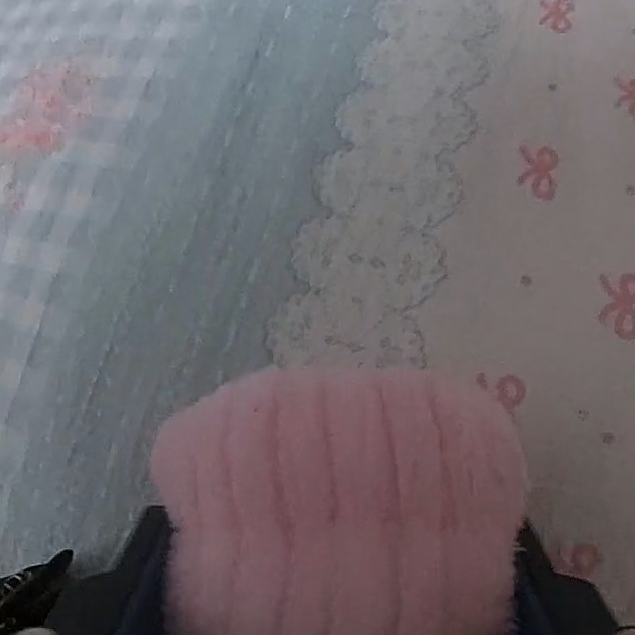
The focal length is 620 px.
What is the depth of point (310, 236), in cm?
14.1
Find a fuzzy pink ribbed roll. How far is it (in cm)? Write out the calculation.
Position in the image: (348, 511)
Endpoints: (173, 524), (519, 524)
Size in the image = 519 - 173 = 346 px
Actual size ≈ 5.7 cm
Distance from the camera = focal length * actual size / size in the image = 620 * 5.7 / 346 = 10.2 cm
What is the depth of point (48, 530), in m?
0.133
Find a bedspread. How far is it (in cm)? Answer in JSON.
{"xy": [572, 97], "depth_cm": 13.9}
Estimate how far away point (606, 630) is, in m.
0.077
